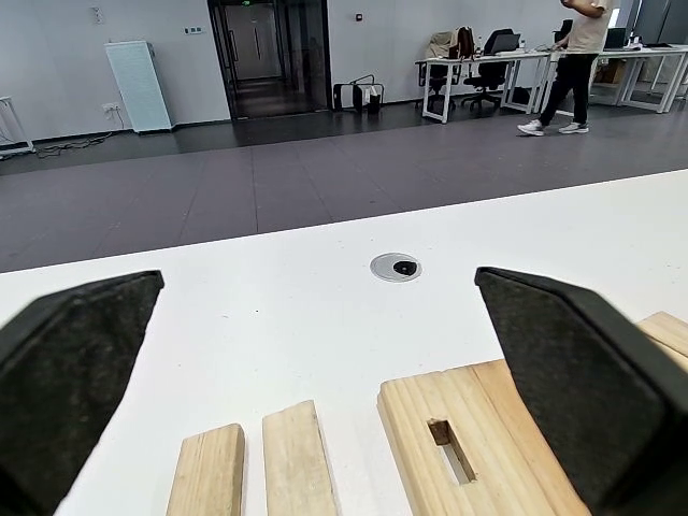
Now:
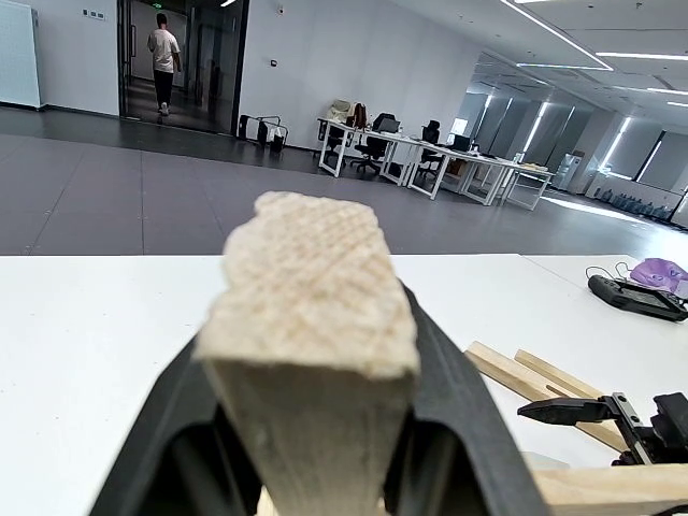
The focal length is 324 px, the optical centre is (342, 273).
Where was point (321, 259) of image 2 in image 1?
moved
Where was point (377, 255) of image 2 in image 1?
moved
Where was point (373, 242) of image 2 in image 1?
moved
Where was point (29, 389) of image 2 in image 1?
hidden
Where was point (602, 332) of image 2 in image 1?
out of view
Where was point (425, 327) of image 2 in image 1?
on the gripper
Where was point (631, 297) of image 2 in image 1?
out of view
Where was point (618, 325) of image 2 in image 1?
out of view
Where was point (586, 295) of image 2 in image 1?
out of view
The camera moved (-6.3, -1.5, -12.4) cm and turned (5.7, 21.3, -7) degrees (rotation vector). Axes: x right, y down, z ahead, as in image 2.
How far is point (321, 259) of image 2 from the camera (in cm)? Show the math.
In image 1: it moved, so can't triangulate
Depth ≈ 6.2 cm
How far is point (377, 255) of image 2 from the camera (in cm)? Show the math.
In image 1: it moved, so can't triangulate
Depth ≈ 6.6 cm
